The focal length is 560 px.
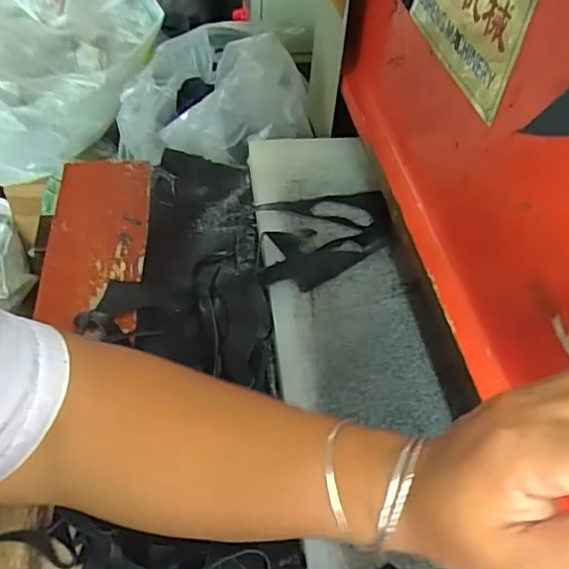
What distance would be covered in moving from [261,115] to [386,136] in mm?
178

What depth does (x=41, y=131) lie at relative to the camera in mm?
1082

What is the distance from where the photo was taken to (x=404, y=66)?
640 millimetres

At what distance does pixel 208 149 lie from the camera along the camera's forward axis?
725 mm

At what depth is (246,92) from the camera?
70.4 centimetres

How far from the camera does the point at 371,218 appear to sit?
2.179 feet

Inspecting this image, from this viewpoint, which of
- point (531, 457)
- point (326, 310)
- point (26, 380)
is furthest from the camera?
point (326, 310)

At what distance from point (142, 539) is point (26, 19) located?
95.8 centimetres

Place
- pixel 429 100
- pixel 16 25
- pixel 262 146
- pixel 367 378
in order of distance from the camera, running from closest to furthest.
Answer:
pixel 367 378 → pixel 429 100 → pixel 262 146 → pixel 16 25

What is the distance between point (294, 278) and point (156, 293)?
0.494 feet

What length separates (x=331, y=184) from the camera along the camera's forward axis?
694mm

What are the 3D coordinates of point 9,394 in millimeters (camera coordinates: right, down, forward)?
(-130, 52, 265)

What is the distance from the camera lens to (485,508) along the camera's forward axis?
21.4cm

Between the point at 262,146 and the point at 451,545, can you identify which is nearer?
the point at 451,545

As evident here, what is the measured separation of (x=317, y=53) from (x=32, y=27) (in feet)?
1.743

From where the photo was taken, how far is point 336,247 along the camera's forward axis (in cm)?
61.0

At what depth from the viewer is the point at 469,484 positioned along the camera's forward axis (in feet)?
0.719

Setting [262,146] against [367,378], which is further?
[262,146]

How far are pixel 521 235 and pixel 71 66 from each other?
921mm

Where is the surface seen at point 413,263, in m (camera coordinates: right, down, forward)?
(0.137, -0.023, 0.591)

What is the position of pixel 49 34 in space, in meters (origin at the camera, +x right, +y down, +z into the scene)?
(-0.429, -0.457, 1.021)

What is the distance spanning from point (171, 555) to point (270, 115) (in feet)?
1.756

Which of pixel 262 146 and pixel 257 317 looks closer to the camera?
pixel 257 317
